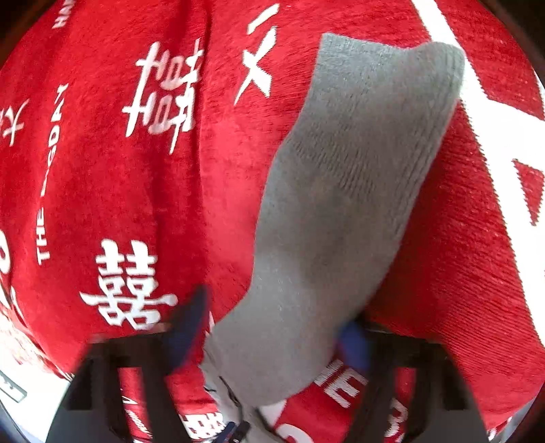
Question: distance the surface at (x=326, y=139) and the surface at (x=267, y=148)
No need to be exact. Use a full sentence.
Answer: From the surface at (x=326, y=139) to the surface at (x=267, y=148) it is 0.07 meters.

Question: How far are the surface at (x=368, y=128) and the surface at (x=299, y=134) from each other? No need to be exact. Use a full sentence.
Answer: The segment joining the surface at (x=368, y=128) and the surface at (x=299, y=134) has a length of 0.05 meters.

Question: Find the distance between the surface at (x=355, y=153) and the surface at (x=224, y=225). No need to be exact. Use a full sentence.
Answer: The distance from the surface at (x=355, y=153) to the surface at (x=224, y=225) is 0.18 meters.

